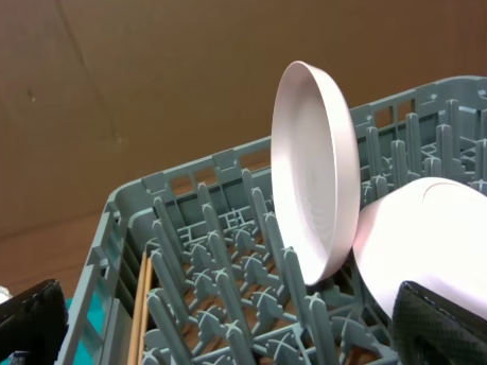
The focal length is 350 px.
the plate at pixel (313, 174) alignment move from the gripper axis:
right by 8 centimeters, down by 7 centimeters
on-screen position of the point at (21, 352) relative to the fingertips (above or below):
below
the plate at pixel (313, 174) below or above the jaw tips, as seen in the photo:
above
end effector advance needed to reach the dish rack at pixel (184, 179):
33 centimeters
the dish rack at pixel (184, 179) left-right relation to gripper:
left
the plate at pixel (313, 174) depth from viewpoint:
33 centimeters
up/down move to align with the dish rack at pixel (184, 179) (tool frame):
down by 12 centimeters
